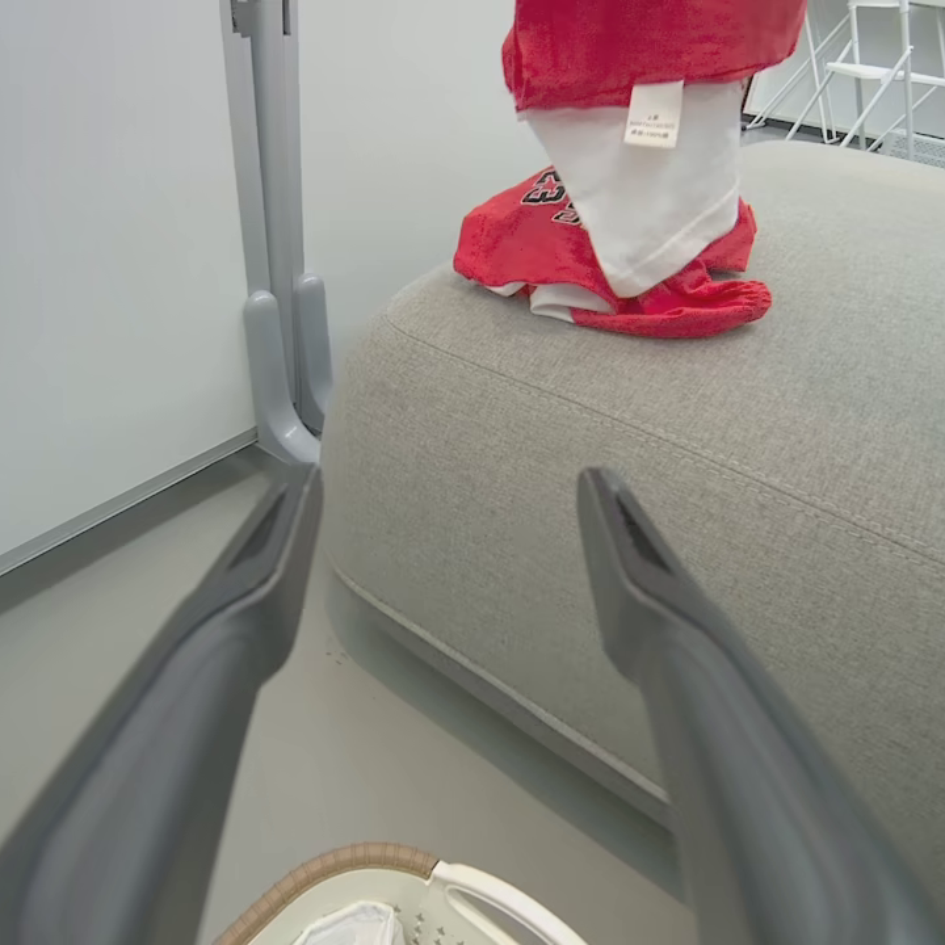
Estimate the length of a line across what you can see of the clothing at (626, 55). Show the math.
True span ≈ 15.0 cm
Opposite edges: (502, 55), (789, 55)
Apparent span = 789 - 502 = 287 px
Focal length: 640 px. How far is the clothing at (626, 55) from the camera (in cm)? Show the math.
Distance = focal length × true span / apparent span = 640 × 15.0 / 287 = 33.4 cm
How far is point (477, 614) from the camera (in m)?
0.452
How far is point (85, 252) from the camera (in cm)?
53.1
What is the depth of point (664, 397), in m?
0.362
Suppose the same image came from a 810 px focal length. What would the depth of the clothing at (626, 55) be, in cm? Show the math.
Distance = focal length × true span / apparent span = 810 × 15.0 / 287 = 42.3 cm
